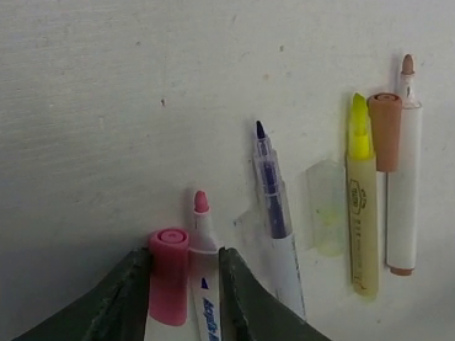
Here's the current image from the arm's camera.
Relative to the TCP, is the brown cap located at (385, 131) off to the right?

yep

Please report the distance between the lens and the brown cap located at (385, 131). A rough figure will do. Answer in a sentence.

Its depth is about 186 mm.

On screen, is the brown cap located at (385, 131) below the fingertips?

Nope.

